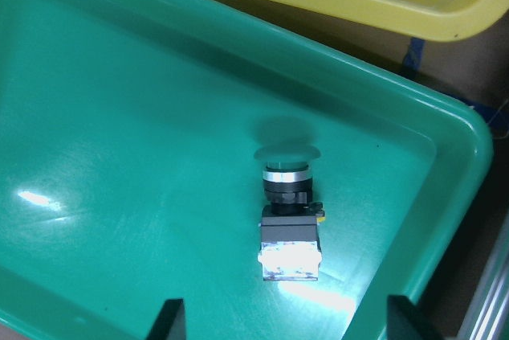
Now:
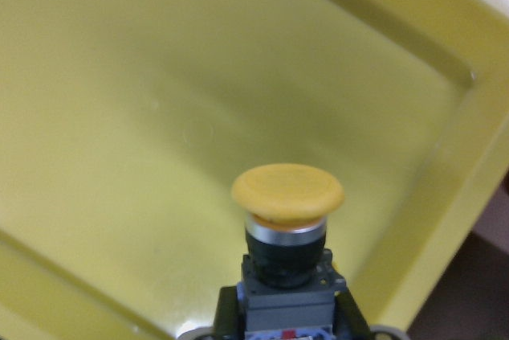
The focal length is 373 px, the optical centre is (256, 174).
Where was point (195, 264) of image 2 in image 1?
out of view
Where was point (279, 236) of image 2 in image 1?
moved
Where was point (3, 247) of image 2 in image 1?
out of view
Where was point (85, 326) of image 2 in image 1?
out of view
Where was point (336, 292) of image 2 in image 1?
on the gripper
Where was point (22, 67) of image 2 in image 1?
out of view
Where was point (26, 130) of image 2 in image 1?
out of view
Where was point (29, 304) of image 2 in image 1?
out of view
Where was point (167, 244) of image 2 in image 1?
out of view
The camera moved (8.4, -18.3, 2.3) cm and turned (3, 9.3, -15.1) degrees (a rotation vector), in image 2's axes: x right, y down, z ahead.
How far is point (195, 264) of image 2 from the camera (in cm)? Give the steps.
Match in image 1: out of view, so can't triangulate
Depth ≈ 20.8 cm
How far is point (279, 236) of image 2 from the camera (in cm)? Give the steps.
Match in image 1: it moved, so can't triangulate
Depth ≈ 12.9 cm
